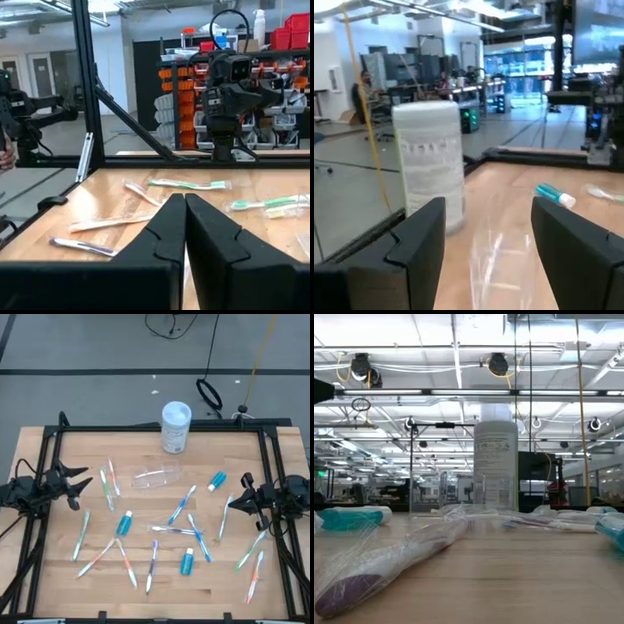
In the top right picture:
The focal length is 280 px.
the tub located at (431, 164) distance from lens - 16.7 inches
the cup located at (496, 258) distance from lens - 15.6 inches
the spot at pixel (470, 62) distance from lens - 222.2 inches
the spot at pixel (464, 103) distance from lens - 207.8 inches
the spot at pixel (535, 256) distance from lens - 15.6 inches
the spot at pixel (413, 269) distance from lens - 2.5 inches
lens-to-spot at pixel (354, 94) distance - 222.6 inches
